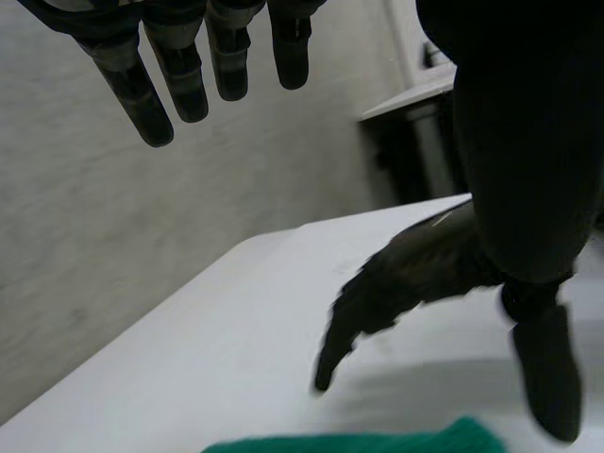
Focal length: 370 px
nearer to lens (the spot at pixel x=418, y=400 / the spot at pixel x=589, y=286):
the spot at pixel x=418, y=400
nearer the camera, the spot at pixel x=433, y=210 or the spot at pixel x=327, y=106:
the spot at pixel x=433, y=210
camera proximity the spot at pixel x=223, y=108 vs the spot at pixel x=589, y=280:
the spot at pixel x=589, y=280
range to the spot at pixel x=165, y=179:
79.1 centimetres
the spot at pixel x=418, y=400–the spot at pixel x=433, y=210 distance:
42.0 centimetres
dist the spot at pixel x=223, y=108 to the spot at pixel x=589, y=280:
86.8 centimetres
